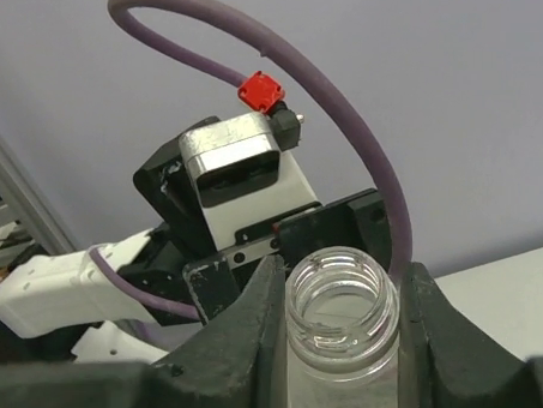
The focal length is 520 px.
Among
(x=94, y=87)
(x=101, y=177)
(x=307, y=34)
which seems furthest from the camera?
(x=101, y=177)

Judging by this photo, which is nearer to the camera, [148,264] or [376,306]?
[376,306]

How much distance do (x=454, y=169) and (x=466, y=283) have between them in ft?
0.604

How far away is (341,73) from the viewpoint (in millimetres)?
627

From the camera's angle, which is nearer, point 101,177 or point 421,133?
point 421,133

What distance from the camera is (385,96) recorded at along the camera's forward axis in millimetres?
639

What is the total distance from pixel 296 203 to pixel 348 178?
43.6 centimetres

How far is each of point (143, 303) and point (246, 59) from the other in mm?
330

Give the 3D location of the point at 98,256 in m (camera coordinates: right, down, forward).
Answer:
(-0.137, 0.042, 0.449)

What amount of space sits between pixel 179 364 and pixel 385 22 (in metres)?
0.582

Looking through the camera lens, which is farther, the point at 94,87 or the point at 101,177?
the point at 101,177

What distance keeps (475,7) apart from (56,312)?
0.540 m

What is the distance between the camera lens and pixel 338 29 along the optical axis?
0.598 meters

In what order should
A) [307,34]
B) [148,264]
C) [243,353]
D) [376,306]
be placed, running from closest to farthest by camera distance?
[243,353]
[376,306]
[148,264]
[307,34]

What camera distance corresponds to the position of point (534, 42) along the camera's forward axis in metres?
0.595

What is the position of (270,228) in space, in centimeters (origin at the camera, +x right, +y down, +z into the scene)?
(0.0, 1.3, 27.9)

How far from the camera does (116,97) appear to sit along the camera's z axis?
655 mm

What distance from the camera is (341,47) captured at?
2.000 ft

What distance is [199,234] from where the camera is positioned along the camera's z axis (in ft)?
1.180

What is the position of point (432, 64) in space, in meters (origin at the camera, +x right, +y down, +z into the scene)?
(0.197, -0.172, 0.616)

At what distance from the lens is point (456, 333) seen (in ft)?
0.285

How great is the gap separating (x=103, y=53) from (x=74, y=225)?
0.820 feet

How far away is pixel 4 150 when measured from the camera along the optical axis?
68.8cm
